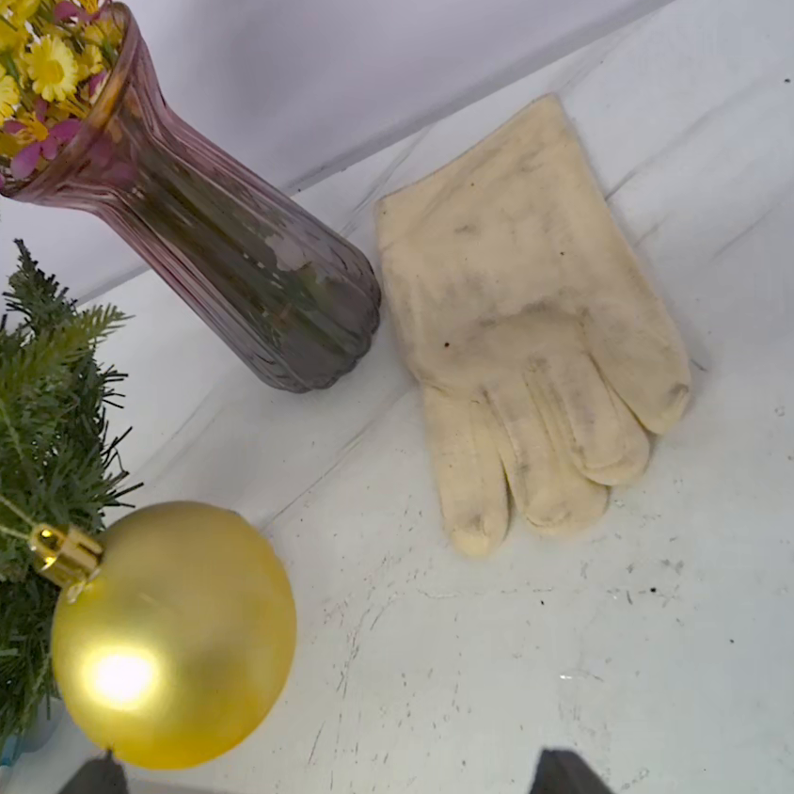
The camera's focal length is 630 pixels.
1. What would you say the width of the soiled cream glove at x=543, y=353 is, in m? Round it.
0.13 metres
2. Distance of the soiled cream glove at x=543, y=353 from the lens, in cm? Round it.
33 centimetres
